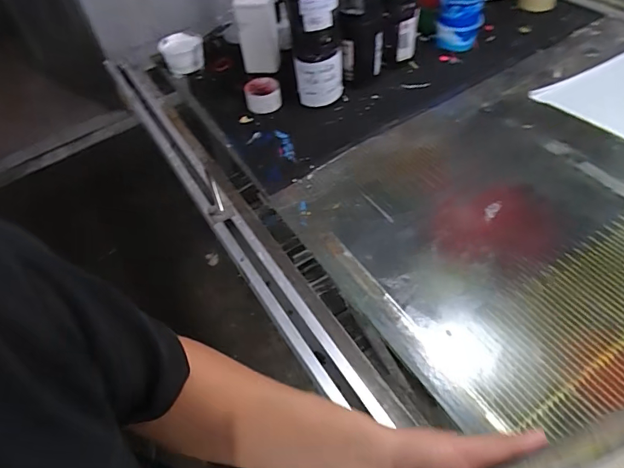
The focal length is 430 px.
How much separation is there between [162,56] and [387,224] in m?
0.791

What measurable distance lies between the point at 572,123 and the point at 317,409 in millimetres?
891

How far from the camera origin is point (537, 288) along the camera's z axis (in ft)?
2.280

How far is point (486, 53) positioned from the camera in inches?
45.30

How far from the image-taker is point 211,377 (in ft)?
1.250

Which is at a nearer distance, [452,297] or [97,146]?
[452,297]

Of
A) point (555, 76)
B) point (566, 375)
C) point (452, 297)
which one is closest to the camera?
point (566, 375)

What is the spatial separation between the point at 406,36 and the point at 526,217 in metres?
0.556

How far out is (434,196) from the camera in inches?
32.16

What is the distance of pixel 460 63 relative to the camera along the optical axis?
1.136 metres

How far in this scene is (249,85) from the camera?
1.009 meters

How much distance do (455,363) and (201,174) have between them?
1.957 feet

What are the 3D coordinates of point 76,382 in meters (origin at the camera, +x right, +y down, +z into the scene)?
(-0.123, 0.077, 0.225)

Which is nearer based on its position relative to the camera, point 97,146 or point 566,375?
point 566,375

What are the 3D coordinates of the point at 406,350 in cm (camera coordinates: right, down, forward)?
(13.8, 17.0, 64.7)

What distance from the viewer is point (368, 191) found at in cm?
83.5

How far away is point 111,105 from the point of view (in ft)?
7.118

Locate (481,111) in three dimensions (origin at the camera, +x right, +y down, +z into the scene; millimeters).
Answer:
(386, -279, 993)

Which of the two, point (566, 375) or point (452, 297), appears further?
point (452, 297)

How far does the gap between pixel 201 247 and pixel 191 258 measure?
79 millimetres

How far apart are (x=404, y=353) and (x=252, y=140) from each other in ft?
1.890

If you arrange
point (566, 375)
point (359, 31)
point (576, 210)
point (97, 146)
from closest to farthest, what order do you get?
point (566, 375), point (576, 210), point (359, 31), point (97, 146)

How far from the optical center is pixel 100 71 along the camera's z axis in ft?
6.674
